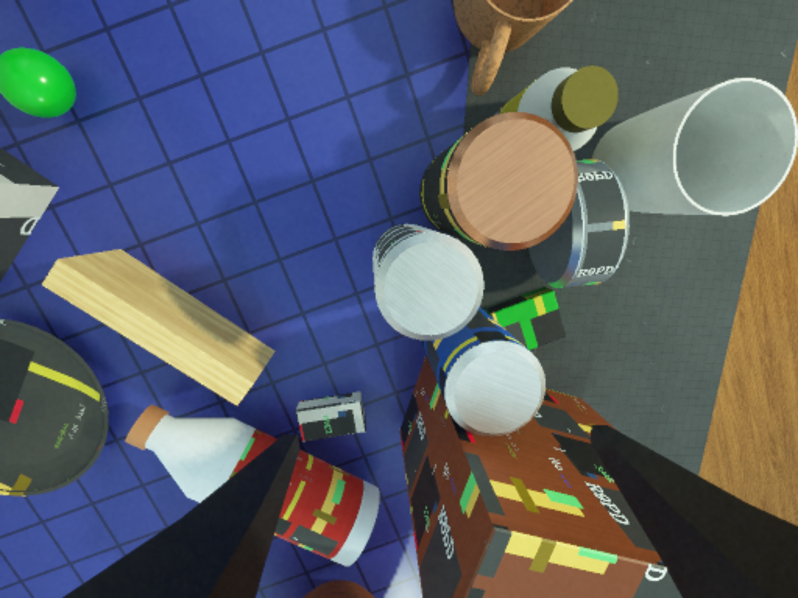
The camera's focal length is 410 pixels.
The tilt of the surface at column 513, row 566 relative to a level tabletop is 0 deg.
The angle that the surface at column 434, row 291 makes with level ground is 0 deg.
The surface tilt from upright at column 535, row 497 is 0 deg.
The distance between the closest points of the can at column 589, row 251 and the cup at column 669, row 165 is 0.017 metres.
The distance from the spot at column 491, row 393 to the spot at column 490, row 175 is 0.108 metres.
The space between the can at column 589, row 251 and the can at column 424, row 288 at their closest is 0.069 metres.
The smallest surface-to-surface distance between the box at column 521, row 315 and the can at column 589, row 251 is 0.014 metres.
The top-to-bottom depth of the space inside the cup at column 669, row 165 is 0.090 metres.
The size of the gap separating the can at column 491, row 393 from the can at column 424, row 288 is 0.011 metres.
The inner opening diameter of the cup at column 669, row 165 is 0.070 metres.
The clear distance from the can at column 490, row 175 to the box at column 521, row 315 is 0.061 metres.
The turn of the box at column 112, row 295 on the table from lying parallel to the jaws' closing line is 40 deg.
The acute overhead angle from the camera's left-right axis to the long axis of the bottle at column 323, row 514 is 31 deg.
